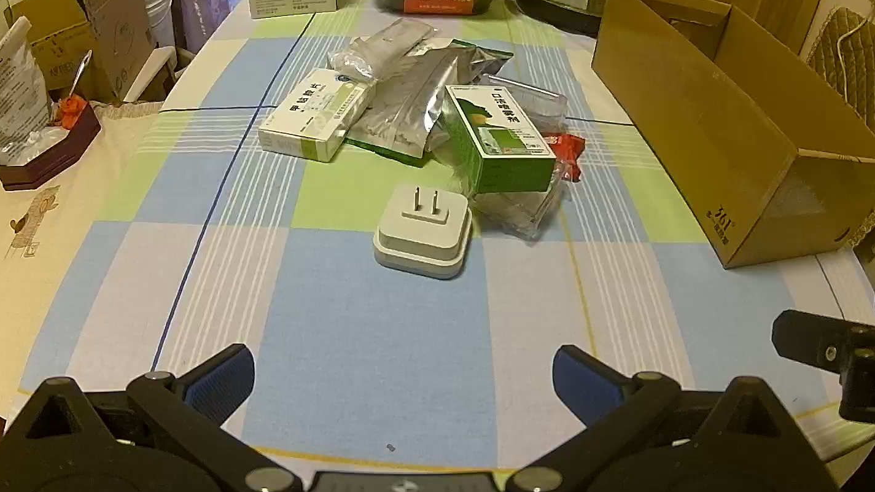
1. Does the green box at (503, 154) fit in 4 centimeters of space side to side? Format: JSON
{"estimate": false}
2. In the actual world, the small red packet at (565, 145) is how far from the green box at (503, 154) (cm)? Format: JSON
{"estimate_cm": 12.5}
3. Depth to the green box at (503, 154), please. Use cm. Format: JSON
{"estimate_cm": 29.5}
